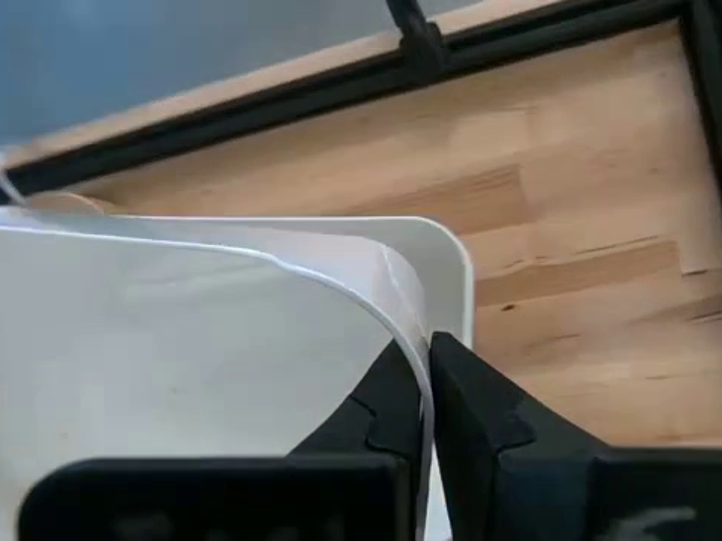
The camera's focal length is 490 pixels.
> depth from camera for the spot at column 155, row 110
14.0 inches
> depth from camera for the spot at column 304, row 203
13.0 inches
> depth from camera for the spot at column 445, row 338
4.0 inches
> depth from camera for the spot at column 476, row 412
2.7 inches
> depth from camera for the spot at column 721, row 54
10.1 inches
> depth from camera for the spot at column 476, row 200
11.8 inches
